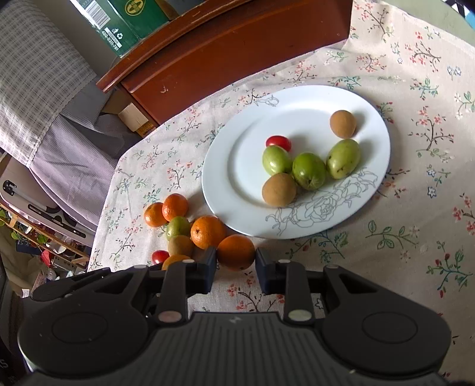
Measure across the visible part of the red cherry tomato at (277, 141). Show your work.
Actual span: about 2.5 cm
Opposite edges: (267, 139), (291, 145)
Span in the image = sqrt((291 - 267)^2 + (145 - 139)^2) = 25 px
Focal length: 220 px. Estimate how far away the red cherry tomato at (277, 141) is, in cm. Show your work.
Depth = focal length * actual span / span in the image = 220 * 2.5 / 25 = 22.0 cm
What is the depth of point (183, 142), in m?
0.344
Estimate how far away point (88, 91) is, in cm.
47.9
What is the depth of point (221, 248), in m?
0.140
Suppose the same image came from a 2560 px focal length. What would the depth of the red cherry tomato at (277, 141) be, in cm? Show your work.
Depth = focal length * actual span / span in the image = 2560 * 2.5 / 25 = 256.0 cm
